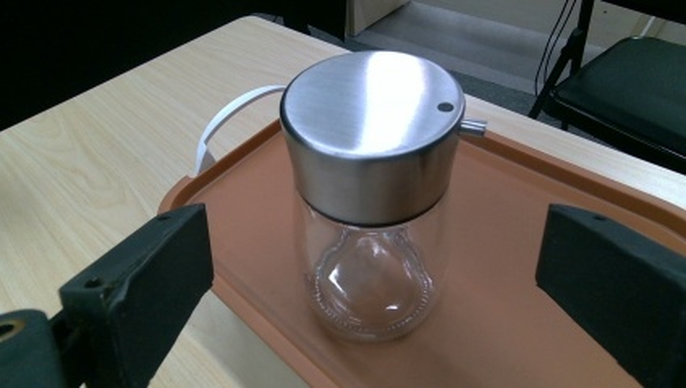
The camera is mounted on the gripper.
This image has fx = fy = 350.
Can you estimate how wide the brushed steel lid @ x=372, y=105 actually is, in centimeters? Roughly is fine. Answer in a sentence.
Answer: To grasp the brushed steel lid @ x=372, y=105, the gripper must open about 4 cm.
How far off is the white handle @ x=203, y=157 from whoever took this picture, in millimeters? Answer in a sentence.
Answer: The camera sees the white handle @ x=203, y=157 at a depth of 214 mm.
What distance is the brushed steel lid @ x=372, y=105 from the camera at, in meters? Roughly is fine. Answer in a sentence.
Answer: The z-distance from the camera to the brushed steel lid @ x=372, y=105 is 0.10 m.
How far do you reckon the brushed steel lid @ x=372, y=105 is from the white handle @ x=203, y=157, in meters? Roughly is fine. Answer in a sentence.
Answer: A straight line from the brushed steel lid @ x=372, y=105 to the white handle @ x=203, y=157 would be 0.15 m long.
